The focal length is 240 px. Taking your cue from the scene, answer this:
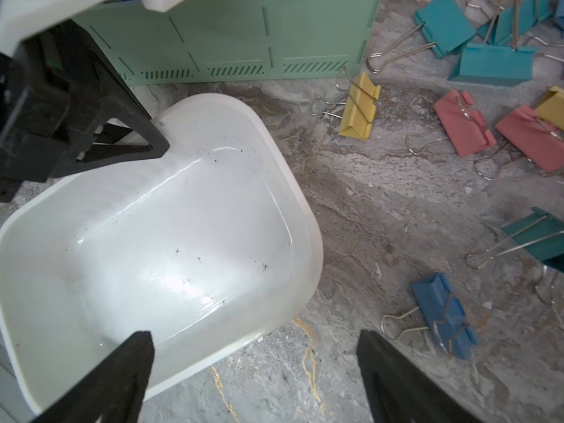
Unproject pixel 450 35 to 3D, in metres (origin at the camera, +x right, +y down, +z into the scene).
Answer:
(0.150, -0.148, 0.229)

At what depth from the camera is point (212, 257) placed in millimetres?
222

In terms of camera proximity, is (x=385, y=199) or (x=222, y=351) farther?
(x=385, y=199)

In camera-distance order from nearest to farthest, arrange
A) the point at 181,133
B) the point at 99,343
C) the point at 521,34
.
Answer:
the point at 181,133
the point at 99,343
the point at 521,34

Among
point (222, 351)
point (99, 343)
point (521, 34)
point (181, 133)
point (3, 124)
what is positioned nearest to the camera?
point (3, 124)

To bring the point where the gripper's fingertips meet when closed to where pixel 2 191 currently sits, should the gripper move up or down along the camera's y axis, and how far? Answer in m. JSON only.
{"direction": "up", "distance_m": 0.058}

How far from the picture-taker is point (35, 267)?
0.191m

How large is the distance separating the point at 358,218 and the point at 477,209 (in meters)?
0.095

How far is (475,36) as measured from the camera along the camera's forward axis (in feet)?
0.789

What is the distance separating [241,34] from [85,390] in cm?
24.0

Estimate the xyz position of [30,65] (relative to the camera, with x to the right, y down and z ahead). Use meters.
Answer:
(-0.097, -0.053, 0.080)

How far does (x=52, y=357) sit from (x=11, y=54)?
0.210 meters

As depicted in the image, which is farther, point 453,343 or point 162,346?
point 162,346

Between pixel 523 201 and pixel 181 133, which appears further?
pixel 523 201

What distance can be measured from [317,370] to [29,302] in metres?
0.251

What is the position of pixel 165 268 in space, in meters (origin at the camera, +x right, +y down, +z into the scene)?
(-0.116, 0.053, 0.224)

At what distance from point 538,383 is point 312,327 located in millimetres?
161

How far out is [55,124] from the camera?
92 mm

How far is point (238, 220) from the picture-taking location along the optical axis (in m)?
0.221

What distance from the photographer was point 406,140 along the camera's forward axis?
0.230 meters

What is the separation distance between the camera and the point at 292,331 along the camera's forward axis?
8.27 inches

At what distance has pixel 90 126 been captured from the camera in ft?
0.354

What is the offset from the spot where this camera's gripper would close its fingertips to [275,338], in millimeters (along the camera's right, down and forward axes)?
(3, 55, 115)

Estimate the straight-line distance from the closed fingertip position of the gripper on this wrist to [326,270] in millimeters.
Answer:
131

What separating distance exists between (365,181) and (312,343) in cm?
14.2

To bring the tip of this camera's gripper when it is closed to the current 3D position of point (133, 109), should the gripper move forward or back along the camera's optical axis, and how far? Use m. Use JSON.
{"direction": "forward", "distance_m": 0.031}

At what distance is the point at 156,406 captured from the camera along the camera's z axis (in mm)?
208
